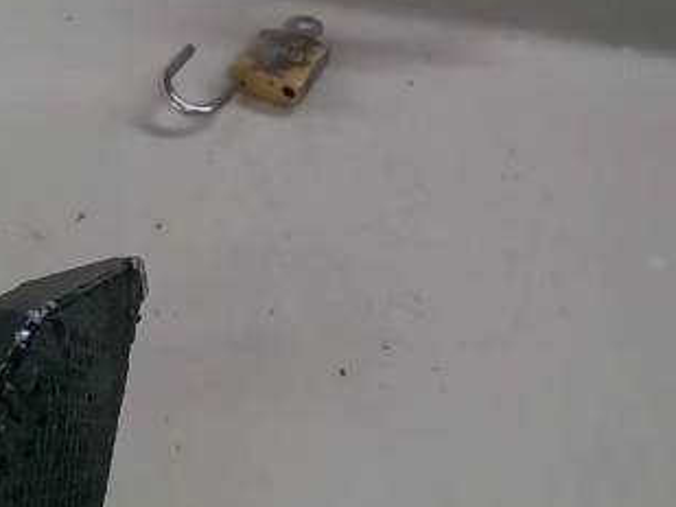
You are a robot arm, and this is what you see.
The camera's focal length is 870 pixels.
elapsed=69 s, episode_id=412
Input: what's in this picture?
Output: An open brass-coloured padlock with a small key in it lies on a speckled, pale grey surface, with a dark, worn gripper finger at the lower left.
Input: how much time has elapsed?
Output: 69 s
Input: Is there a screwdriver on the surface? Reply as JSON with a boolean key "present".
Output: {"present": false}
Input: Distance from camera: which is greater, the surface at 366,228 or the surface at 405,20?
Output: The surface at 405,20.
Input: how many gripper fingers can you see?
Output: just one
